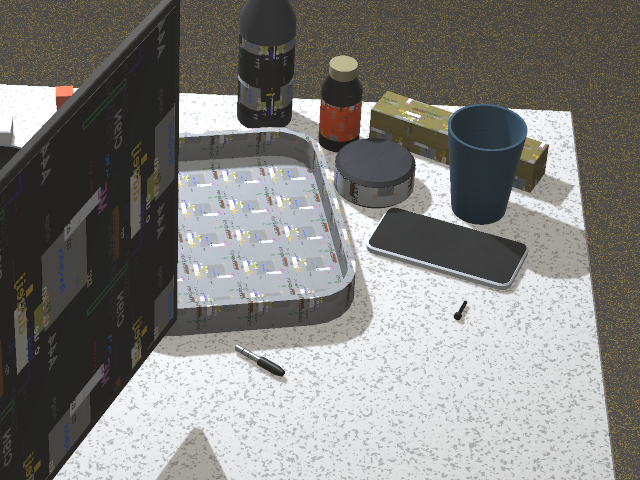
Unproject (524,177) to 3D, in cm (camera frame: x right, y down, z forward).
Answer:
(21.6, -6.6, 239.4)

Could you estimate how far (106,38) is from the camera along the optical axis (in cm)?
407.2

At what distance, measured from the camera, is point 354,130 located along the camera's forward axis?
243.3cm

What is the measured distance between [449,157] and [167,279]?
0.410 meters

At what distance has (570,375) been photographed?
2.181 metres

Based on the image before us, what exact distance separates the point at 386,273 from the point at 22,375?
0.572 m

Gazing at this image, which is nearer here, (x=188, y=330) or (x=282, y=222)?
(x=188, y=330)

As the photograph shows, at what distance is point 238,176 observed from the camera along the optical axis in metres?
2.397

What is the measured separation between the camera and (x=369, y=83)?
400.1 cm

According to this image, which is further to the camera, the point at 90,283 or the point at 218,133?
the point at 218,133

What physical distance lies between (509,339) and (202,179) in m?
0.389

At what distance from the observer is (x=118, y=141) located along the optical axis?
185.1 centimetres

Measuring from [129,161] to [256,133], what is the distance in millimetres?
532

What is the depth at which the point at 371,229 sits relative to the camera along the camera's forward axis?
2343 millimetres

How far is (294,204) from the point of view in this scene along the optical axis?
2364mm

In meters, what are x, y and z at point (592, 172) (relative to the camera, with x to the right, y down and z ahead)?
(0.461, -0.114, 3.827)

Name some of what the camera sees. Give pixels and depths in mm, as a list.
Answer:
- can (374, 173): 2359 mm
- plug (261, 361): 2163 mm

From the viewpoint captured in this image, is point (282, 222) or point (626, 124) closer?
point (282, 222)
